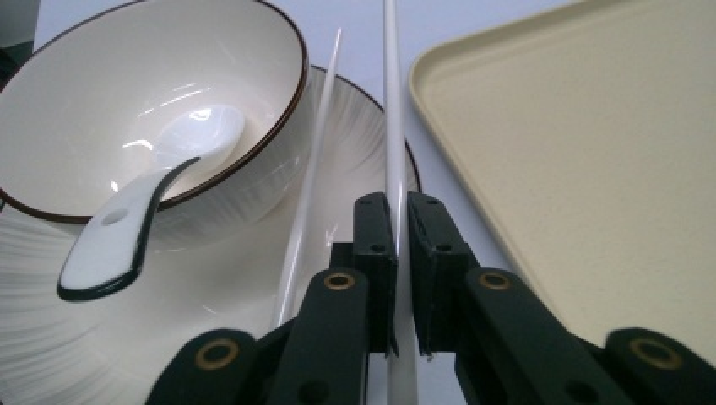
<question>Which is more close to camera, the white spoon at (134, 216) or the bowl at (159, 83)?</question>
<answer>The white spoon</answer>
<question>What is the true 3D distance from the plate at (355, 108) to the white spoon at (134, 216)?</question>
<answer>11.9 cm</answer>
<question>Can you estimate how far the bowl at (159, 83) is from the surface at (303, 196)?</question>
<answer>8.5 cm</answer>
<question>Estimate the real-world distance between the surface at (86, 206) and the surface at (417, 83).</question>
<answer>17.2 cm</answer>
<question>How far away does the plate at (355, 108) sit from the point where this was shot?</question>
<answer>18.2 cm</answer>
